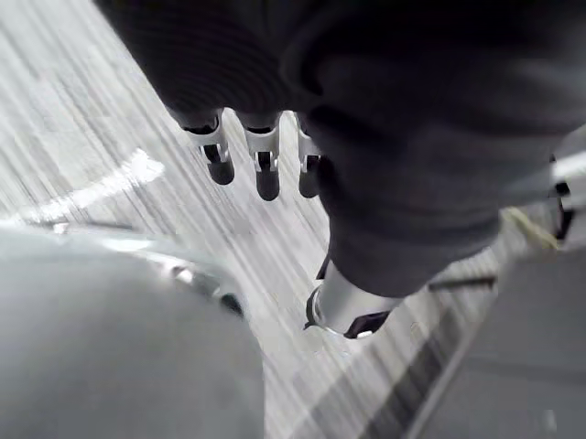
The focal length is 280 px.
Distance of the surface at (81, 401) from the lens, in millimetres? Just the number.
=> 128
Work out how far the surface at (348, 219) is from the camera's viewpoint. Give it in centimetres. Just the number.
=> 8.2
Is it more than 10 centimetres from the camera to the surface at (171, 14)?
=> No.
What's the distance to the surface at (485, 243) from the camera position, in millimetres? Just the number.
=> 80
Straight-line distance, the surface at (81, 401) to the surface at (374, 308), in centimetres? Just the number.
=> 14.2
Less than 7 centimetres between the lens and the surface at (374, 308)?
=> No.
